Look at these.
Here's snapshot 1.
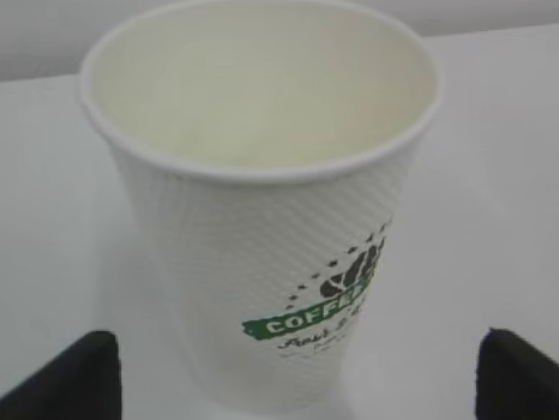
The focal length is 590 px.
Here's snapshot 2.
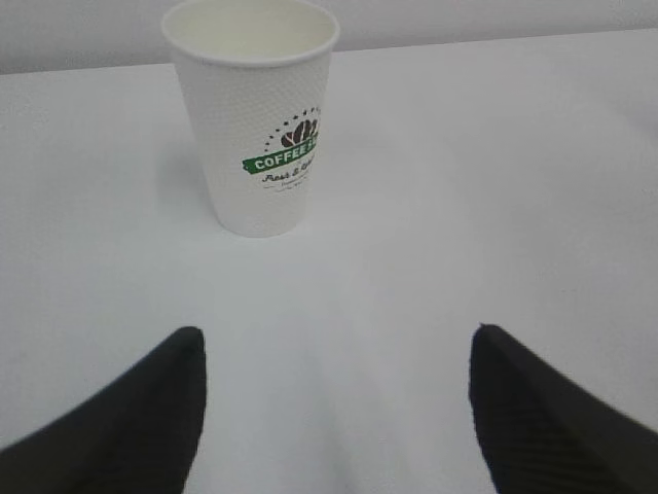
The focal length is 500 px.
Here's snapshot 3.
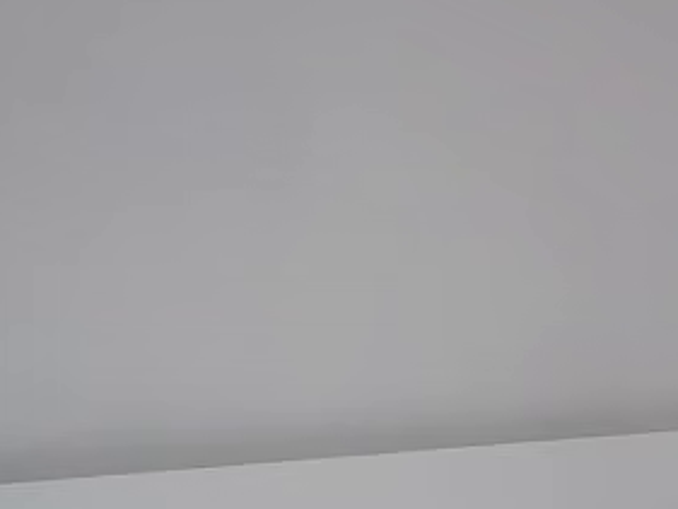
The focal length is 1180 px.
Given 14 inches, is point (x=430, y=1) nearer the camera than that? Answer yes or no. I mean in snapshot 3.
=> no
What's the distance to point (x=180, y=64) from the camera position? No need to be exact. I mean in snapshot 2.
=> 9 inches
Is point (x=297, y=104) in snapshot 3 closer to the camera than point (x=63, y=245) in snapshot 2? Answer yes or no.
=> no
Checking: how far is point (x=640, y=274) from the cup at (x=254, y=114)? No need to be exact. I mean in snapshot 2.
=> 9 inches
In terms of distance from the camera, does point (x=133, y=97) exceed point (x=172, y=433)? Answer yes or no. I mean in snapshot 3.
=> no
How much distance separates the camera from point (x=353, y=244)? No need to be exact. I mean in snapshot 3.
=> 22 inches
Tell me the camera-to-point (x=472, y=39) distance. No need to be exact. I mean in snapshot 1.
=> 16 inches
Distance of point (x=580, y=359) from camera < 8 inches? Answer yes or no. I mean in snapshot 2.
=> no
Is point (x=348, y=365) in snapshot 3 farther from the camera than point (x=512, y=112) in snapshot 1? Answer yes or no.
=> yes
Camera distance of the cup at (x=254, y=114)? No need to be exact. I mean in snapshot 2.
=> 9 inches
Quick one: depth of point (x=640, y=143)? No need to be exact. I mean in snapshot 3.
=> 22 inches
